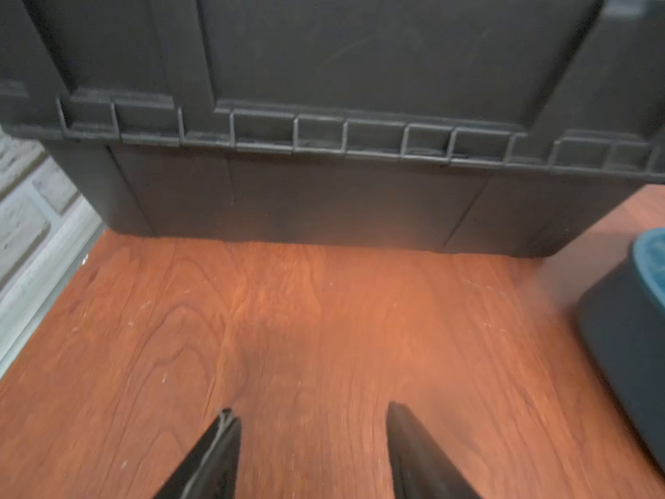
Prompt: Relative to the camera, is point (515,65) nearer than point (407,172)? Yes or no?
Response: yes

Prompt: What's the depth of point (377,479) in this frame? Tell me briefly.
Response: Maybe 15.0 centimeters.

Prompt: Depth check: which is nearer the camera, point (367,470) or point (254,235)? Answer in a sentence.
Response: Point (367,470) is the nearer one.

